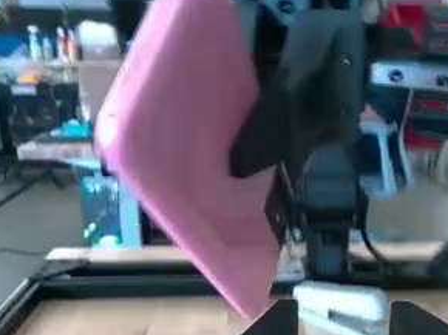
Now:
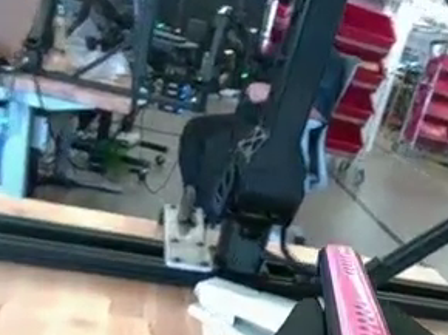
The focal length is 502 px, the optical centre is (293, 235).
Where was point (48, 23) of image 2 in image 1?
hidden
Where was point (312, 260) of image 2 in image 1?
[399, 253]
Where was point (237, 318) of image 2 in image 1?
[330, 312]
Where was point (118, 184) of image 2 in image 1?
hidden
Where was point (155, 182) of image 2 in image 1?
hidden
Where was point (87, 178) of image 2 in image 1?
hidden
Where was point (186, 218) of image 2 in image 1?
[279, 238]
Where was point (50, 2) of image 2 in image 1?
hidden
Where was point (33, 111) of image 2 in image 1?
hidden
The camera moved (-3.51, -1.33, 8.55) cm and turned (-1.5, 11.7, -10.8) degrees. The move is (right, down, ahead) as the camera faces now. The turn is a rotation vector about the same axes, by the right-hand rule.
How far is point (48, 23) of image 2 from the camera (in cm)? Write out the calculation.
Same point in image 1: hidden, so can't triangulate
Depth by eye ≈ 178.7 cm
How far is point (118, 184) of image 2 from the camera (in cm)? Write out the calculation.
Same point in image 1: hidden, so can't triangulate
Depth by eye ≈ 298.6 cm
